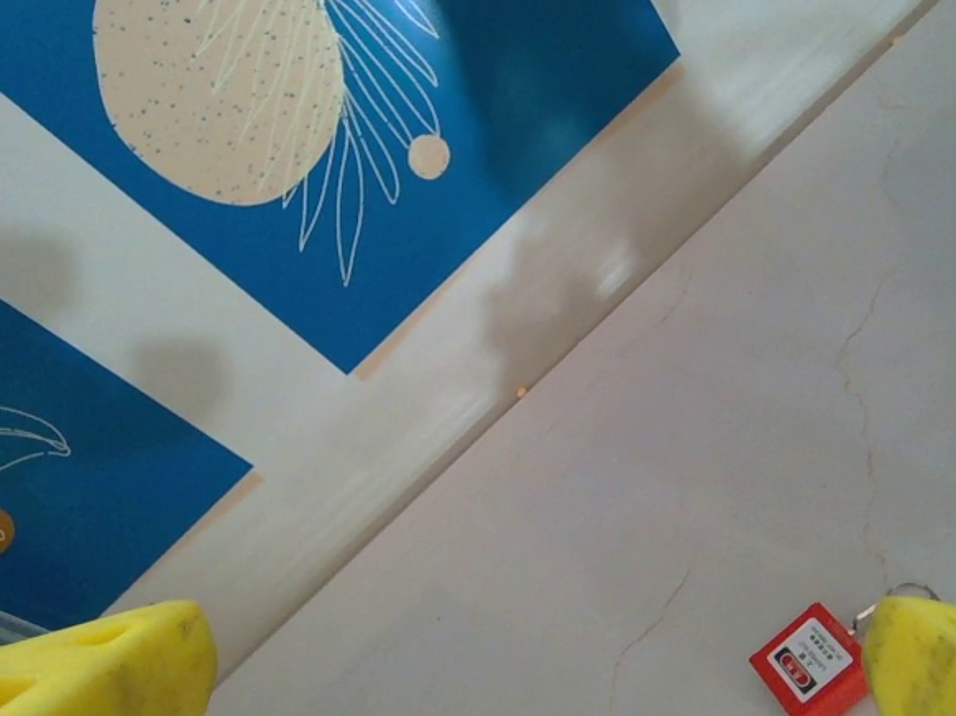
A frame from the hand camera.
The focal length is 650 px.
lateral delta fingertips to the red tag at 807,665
right 12.7 cm

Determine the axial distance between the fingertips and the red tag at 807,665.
14.4 cm

